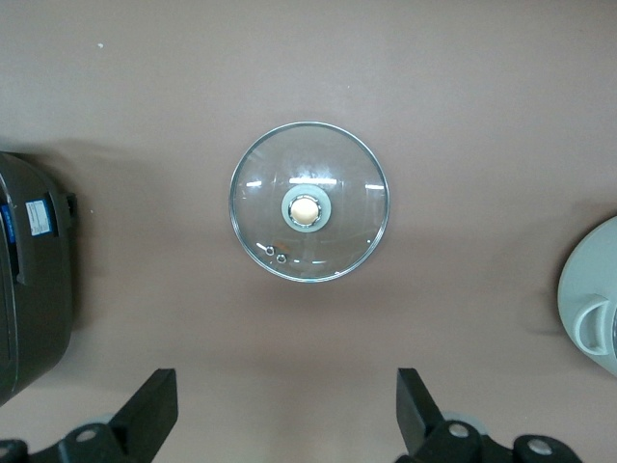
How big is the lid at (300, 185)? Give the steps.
Real span ≈ 23.8 cm
Endpoints: (273, 130), (344, 273)
Span in the image = √((344 - 273)² + (273 - 130)²) = 160 px
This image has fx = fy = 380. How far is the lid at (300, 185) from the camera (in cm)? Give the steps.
Depth = focal length · real span / span in the image = 380 · 23.8 / 160 = 56.5 cm
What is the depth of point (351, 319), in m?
0.592
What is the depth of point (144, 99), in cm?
54.3
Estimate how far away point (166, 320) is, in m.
0.614
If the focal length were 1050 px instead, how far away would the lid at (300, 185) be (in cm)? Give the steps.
Depth = focal length · real span / span in the image = 1050 · 23.8 / 160 = 156.2 cm
